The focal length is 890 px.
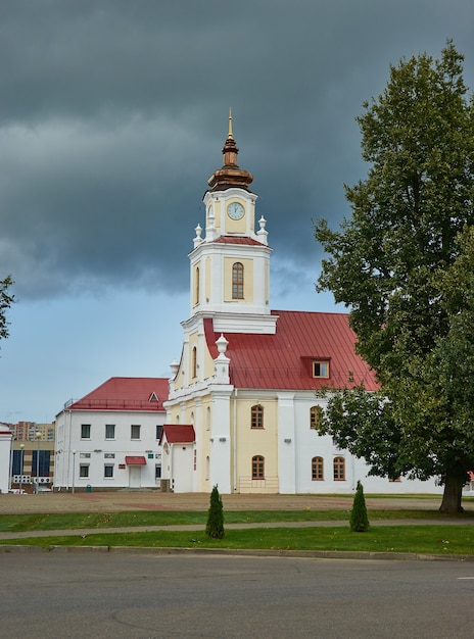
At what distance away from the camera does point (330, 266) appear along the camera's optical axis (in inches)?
1414

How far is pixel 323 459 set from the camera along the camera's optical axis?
64.5 metres

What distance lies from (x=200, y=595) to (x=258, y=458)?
51.4 m

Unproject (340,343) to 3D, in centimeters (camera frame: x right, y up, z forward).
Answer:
(810, -188, 6969)

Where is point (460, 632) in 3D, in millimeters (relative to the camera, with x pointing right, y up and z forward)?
(2375, -3331, 9492)

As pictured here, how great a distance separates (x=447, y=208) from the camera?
110 feet

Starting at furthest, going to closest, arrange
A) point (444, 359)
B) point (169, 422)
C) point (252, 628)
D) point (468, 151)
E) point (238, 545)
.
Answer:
point (169, 422), point (468, 151), point (444, 359), point (238, 545), point (252, 628)

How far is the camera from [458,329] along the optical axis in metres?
27.0

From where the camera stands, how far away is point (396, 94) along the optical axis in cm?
3494

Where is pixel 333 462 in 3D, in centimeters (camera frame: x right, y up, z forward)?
(700, -1041, 6469)

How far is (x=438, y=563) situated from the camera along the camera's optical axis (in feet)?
61.2

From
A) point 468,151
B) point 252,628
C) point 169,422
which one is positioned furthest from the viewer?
point 169,422

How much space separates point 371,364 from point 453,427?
19.4 ft

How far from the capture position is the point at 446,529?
85.2ft

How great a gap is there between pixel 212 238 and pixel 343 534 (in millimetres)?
48162

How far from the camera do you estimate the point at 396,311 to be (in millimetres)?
33250

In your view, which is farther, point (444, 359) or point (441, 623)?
point (444, 359)

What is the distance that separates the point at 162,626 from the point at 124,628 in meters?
0.44

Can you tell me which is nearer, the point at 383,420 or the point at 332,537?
the point at 332,537

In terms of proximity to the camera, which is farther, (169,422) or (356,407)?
(169,422)

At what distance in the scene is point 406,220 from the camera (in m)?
34.9

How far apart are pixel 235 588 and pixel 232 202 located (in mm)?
59377

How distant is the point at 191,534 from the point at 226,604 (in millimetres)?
12436
